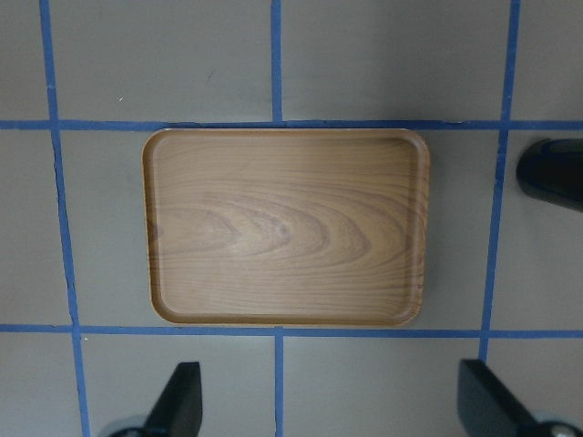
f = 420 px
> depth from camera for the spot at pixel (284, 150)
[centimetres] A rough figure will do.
It's roughly 46 centimetres from the lens.
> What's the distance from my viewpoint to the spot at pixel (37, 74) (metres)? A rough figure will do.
It's 0.45 metres away.
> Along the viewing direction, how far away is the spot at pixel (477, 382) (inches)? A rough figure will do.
5 inches, roughly.
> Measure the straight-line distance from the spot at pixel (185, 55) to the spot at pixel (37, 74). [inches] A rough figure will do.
The distance is about 6 inches.
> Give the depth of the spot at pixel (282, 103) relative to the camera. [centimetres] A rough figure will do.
Depth: 45 centimetres.
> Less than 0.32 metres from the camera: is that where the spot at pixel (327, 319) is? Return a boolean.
false
